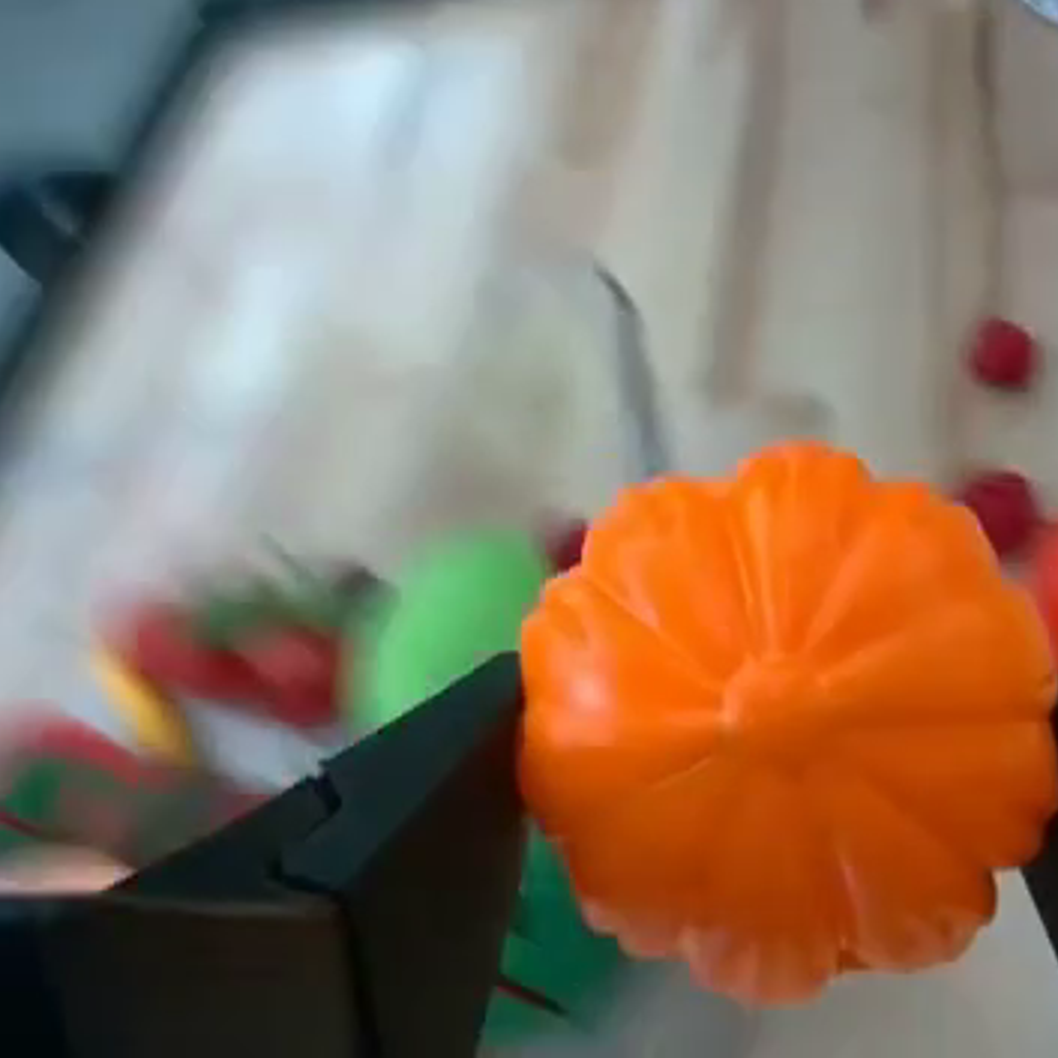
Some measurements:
Q: How wide is the small orange pumpkin where the fingers would close on it?
a) 4.9cm b) 2.6cm
A: a
